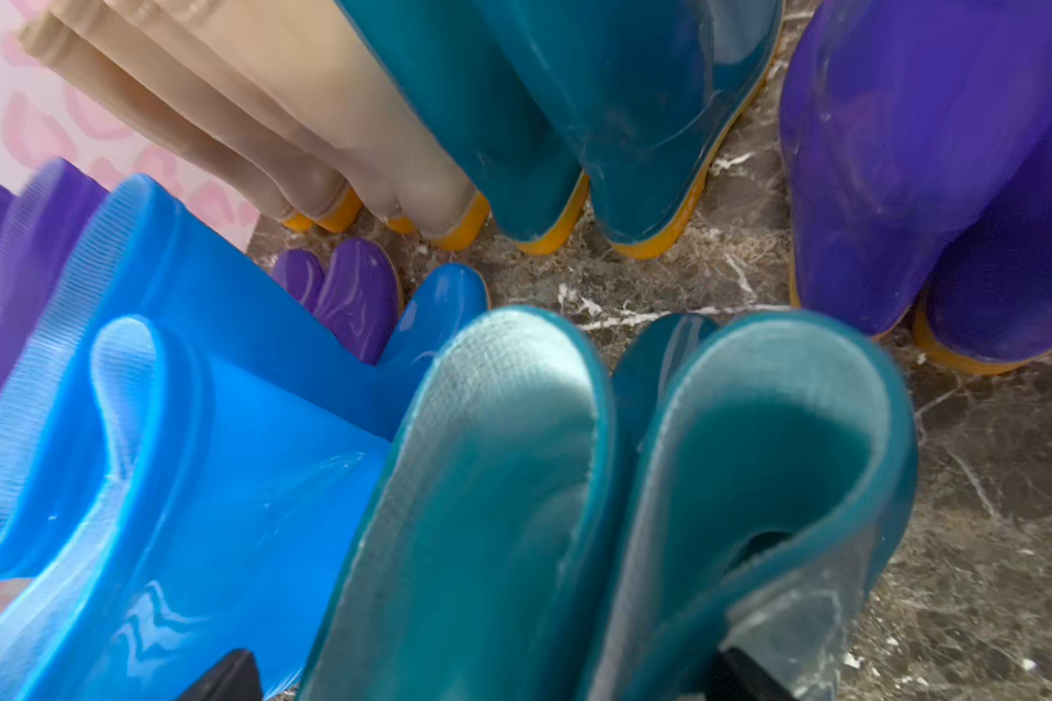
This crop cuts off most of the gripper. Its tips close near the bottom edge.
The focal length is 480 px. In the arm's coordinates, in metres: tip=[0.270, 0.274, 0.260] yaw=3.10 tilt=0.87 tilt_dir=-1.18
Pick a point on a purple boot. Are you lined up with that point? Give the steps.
Purple boot: pixel (936, 72)
Where the gripper would land, going straight down: (657, 600)
Gap right in the image ≈ 0.102 m
Gap up in the image ≈ 0.120 m
Image right, in the arm's axes = (cos(yaw), sin(yaw)) = (cos(3.10), sin(3.10)) = (-0.999, 0.042)
Image up, in the arm's axes = (-sin(yaw), cos(yaw)) = (-0.042, -0.999)
Move = gap right × image right + gap up × image up = 0.102 × (-0.999, 0.042) + 0.120 × (-0.042, -0.999) = (-0.107, -0.116) m
New position = tip + move = (0.270, 0.274) + (-0.107, -0.116) = (0.163, 0.158) m
Length of the move = √((-0.107)² + (-0.116)²) = 0.158 m
Lined up (within 0.02 m)? 0.158 ≥ 0.02, so no
